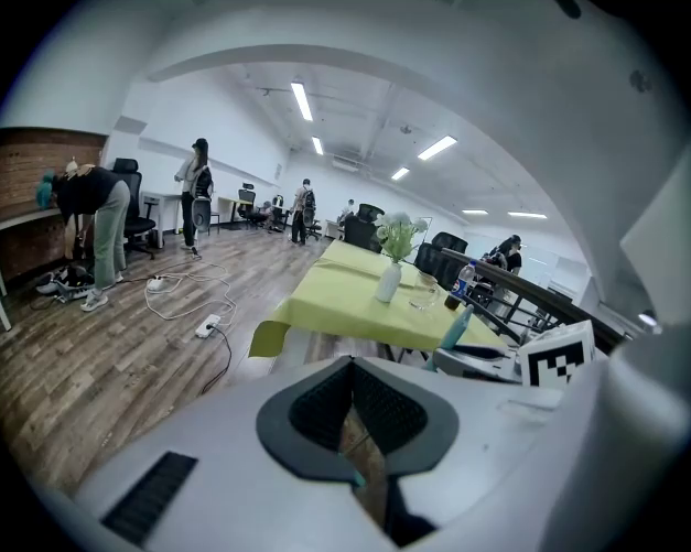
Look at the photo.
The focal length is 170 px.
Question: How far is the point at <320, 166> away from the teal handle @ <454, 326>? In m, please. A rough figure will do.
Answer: Roughly 6.6 m.

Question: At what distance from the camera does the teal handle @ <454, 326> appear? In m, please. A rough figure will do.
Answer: Its depth is about 0.2 m.

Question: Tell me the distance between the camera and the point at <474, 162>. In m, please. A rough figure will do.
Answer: Somewhere near 3.0 m.

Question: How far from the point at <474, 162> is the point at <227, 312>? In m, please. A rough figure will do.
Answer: Roughly 5.6 m in a straight line.

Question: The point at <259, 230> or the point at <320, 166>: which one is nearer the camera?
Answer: the point at <259, 230>

